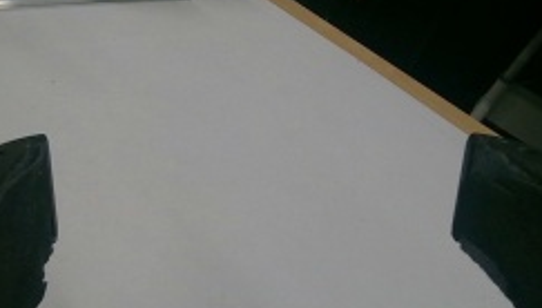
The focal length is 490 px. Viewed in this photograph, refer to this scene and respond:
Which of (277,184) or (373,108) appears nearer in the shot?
(277,184)

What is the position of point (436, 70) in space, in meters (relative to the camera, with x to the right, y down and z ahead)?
(0.563, -0.292, 1.737)

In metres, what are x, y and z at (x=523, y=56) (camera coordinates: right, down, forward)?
(0.755, -0.296, 1.543)

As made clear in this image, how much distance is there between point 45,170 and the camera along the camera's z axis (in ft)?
0.267

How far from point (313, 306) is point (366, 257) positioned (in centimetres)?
5.3

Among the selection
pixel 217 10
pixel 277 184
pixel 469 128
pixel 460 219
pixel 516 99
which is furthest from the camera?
pixel 516 99

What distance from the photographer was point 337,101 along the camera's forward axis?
39.6cm

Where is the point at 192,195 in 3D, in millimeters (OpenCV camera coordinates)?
(-41, 21, 251)

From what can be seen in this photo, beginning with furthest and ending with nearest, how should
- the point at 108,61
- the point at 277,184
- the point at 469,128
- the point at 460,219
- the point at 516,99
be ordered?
1. the point at 516,99
2. the point at 469,128
3. the point at 108,61
4. the point at 277,184
5. the point at 460,219

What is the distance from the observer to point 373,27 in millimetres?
2030

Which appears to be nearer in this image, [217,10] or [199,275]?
[199,275]

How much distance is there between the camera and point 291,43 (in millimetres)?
449

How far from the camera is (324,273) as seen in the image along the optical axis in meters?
0.248

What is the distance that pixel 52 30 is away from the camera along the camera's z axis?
31.7 centimetres

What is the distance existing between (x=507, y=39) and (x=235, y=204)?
5.151ft

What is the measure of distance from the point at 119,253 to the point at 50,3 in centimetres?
22.8

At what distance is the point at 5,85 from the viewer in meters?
0.256

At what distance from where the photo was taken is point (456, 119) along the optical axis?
51.0cm

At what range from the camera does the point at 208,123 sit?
304 millimetres

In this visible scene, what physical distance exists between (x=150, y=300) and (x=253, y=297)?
4.7cm

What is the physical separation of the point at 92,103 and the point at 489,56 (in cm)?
160.5

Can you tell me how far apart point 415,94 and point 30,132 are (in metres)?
0.400

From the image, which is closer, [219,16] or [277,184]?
[277,184]
